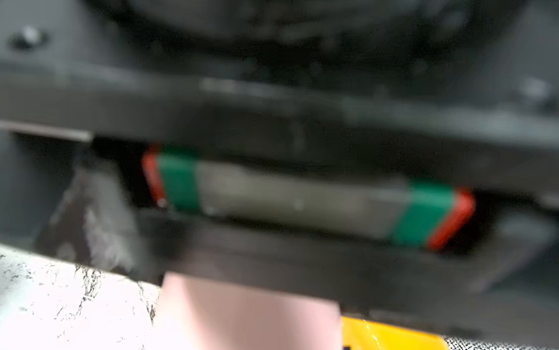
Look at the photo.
I'm trying to figure out if the point at (21, 321) or the point at (154, 347) is closer to the camera. Which?
=> the point at (154, 347)
I'm trying to figure out if the point at (42, 307) or the point at (179, 329) is closer to the camera. Which?
=> the point at (179, 329)
How much is the distance from the point at (21, 321) to the point at (179, 329), in millimetres?
=> ~246 millimetres
How far does the point at (154, 347) sit from the point at (42, 307), in millimetres?
=> ~247 millimetres
